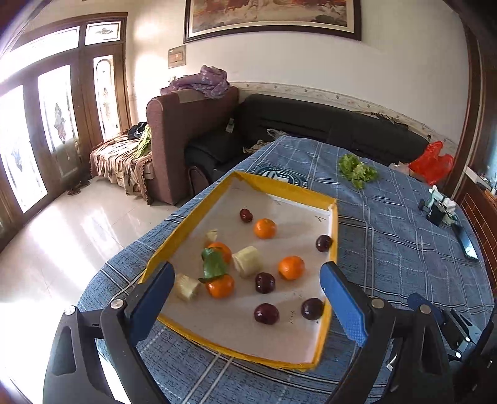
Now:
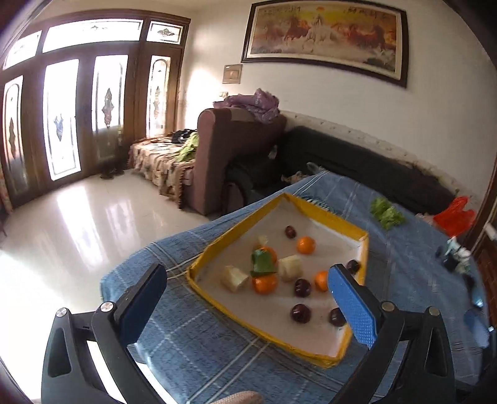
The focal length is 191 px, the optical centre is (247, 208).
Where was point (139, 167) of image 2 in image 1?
[102, 172]
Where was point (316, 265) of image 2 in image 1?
[279, 251]
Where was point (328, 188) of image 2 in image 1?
[288, 154]
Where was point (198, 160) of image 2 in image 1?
[155, 151]
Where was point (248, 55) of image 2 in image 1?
[191, 34]
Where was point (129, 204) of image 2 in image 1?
[103, 212]
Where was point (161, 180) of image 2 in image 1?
[125, 180]
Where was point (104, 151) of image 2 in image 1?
[66, 167]
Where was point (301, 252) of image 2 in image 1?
[261, 238]
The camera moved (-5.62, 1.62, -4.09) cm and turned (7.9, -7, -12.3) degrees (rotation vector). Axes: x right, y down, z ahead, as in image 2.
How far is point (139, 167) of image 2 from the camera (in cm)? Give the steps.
In image 1: (102, 172)
Lens distortion: too large to triangulate
Depth ≈ 210.6 cm
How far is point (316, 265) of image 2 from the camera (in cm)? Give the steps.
In image 1: (279, 251)
Lens distortion: too large to triangulate
Depth ≈ 32.0 cm
